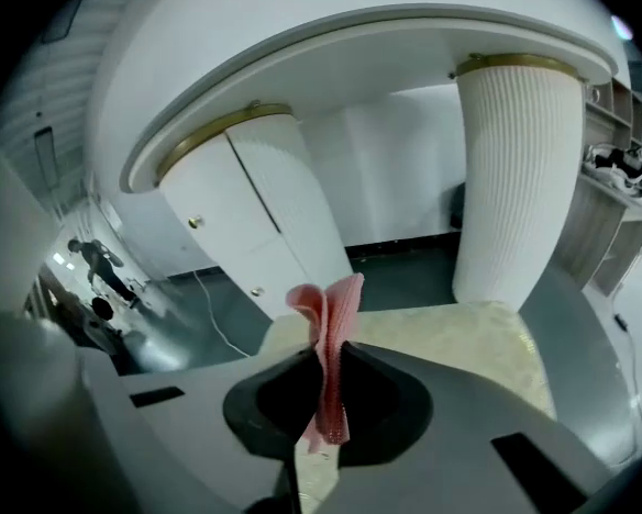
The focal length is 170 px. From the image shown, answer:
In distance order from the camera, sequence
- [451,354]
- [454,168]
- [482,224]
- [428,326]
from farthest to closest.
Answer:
[454,168] → [482,224] → [428,326] → [451,354]

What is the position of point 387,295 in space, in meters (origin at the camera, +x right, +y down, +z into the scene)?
(0.307, 0.181, 0.718)

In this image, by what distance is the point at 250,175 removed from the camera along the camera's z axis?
0.284 m

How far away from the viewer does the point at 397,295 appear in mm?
695

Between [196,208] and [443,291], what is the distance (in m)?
0.884

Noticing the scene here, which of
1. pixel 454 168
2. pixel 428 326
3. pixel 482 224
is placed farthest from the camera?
pixel 454 168

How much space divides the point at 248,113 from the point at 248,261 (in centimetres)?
31.0

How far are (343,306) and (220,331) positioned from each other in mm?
1115

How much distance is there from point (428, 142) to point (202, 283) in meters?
1.986

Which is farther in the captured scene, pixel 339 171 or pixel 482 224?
pixel 339 171

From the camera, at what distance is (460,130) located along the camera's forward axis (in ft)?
1.421

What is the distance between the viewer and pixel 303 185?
0.375 meters

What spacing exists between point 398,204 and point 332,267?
0.474 meters

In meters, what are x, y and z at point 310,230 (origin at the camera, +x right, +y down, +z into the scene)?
(-0.027, -0.069, 0.417)

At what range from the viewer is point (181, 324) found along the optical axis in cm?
112.4

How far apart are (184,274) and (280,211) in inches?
85.08

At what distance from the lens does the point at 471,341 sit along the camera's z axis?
11.9 centimetres

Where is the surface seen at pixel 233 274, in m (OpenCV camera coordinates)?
(-0.226, 0.043, 0.403)

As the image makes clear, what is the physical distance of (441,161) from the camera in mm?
539

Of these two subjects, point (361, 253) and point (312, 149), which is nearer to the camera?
point (312, 149)

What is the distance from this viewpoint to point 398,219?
75.9 centimetres

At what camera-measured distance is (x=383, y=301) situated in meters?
0.706

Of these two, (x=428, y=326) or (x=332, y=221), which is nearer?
(x=428, y=326)
